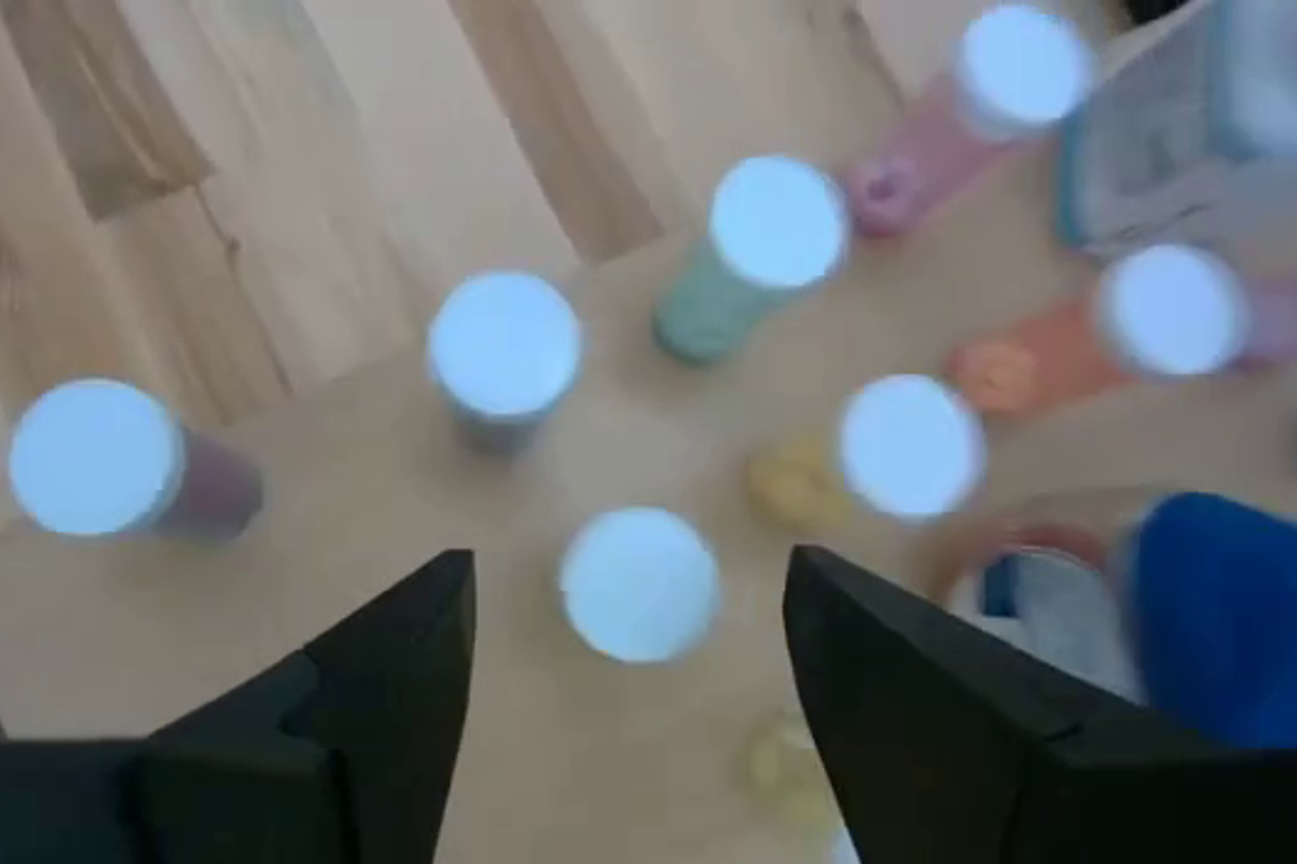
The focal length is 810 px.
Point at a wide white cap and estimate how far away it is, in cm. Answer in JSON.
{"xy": [911, 441], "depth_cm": 14.0}
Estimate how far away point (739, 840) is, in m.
0.187
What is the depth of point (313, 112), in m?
0.252
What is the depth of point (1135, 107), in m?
0.199
